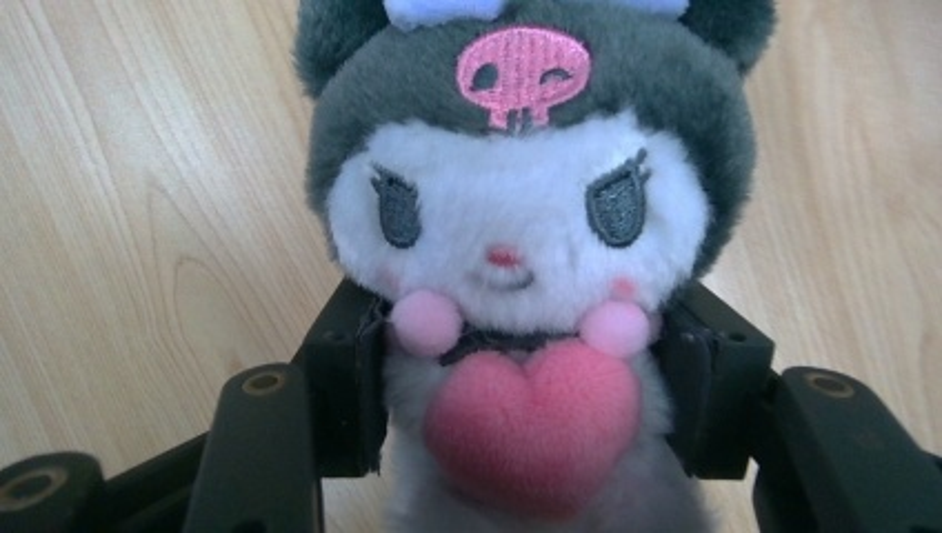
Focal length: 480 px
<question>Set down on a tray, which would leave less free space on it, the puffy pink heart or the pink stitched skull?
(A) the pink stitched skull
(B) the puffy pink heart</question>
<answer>B</answer>
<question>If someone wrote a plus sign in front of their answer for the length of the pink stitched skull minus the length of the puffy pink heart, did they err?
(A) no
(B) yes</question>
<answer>B</answer>
